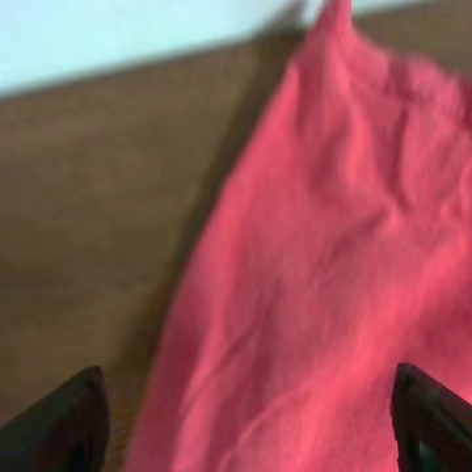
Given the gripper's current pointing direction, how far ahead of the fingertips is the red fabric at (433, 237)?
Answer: The red fabric at (433, 237): 7.5 cm.
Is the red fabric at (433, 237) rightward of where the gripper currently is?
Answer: yes
